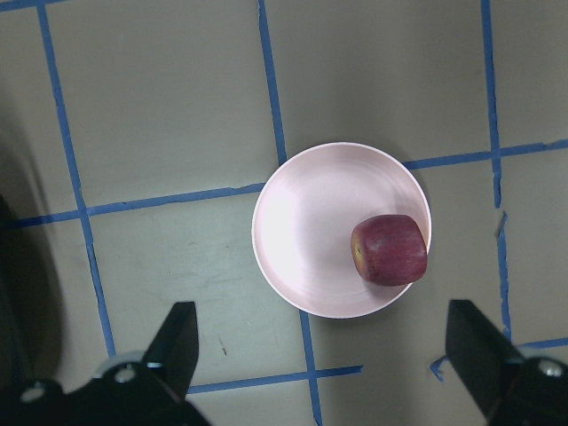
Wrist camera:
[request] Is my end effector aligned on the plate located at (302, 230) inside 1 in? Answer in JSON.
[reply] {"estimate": false}
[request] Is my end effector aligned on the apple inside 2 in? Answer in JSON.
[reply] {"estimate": false}
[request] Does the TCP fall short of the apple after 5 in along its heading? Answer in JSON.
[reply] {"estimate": true}
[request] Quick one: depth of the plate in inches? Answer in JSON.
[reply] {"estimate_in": 18.8}
